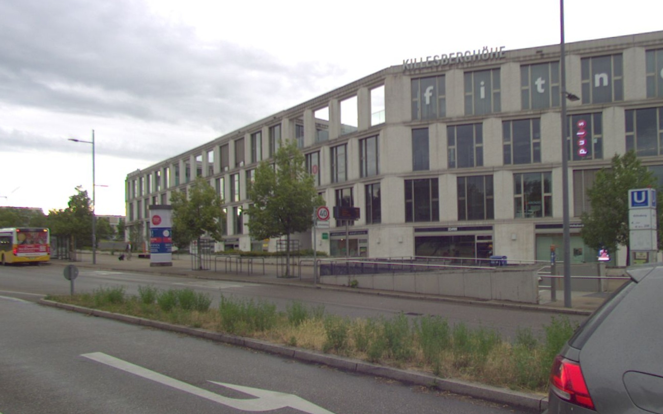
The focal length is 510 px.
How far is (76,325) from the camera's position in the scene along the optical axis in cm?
1018

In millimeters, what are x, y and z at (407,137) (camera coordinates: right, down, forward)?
(6100, -5387, 40374)

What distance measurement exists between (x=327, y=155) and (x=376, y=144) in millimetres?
6396

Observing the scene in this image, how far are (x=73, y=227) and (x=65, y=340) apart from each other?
41.3m

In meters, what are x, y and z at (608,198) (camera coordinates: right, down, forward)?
(14.50, -0.48, 25.54)

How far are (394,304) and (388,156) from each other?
86.0 ft

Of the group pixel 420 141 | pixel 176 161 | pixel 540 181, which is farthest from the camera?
pixel 176 161

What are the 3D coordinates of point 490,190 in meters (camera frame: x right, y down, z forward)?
(12.15, -1.20, 38.05)

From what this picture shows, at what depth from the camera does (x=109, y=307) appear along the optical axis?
1187 cm

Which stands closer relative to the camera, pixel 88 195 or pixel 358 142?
pixel 358 142

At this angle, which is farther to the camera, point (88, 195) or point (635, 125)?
point (88, 195)

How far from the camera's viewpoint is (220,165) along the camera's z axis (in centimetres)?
6722

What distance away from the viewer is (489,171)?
37.6 m

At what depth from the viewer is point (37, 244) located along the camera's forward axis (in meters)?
43.4

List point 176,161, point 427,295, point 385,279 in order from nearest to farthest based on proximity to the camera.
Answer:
1. point 427,295
2. point 385,279
3. point 176,161

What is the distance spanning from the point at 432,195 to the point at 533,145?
841 cm

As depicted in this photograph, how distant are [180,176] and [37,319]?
6864 centimetres

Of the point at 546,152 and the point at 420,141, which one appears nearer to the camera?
the point at 546,152

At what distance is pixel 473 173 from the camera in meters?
38.2

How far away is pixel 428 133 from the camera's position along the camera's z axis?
130 ft

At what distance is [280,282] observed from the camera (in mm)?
23307

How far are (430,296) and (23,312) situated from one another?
37.4 ft

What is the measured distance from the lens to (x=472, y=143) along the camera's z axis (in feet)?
126
